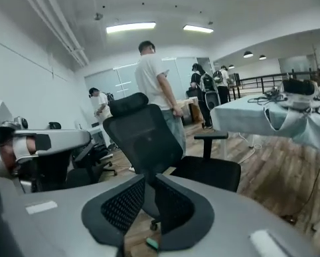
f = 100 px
Query: Estimate the distance that separates the spot at column 71, row 100 and the white shirt at column 153, row 78. Measure in meters.
Result: 2.29 meters
Query: Estimate the distance that separates the spot at column 87, row 87 and the spot at column 174, row 93. Measure in meters.
Result: 2.94 meters
Query: Estimate the distance that separates the spot at column 106, row 167 and the spot at column 230, row 85. Measure in meters.
Result: 4.29 meters
Query: Estimate the distance that separates the spot at column 240, row 111 and the spot at column 132, row 92. Measure in meters.
Result: 3.03 meters
Query: What's the distance from my viewpoint to the white shirt at column 153, row 78, in meters?
Result: 0.95 meters
